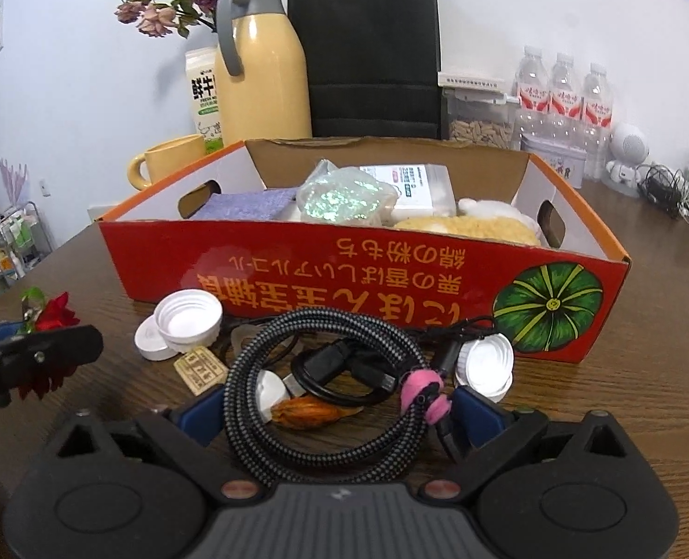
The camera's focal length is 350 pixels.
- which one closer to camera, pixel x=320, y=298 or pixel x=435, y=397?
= pixel x=435, y=397
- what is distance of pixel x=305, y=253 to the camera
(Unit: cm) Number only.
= 16.7
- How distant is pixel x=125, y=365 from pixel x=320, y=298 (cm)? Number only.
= 13.2
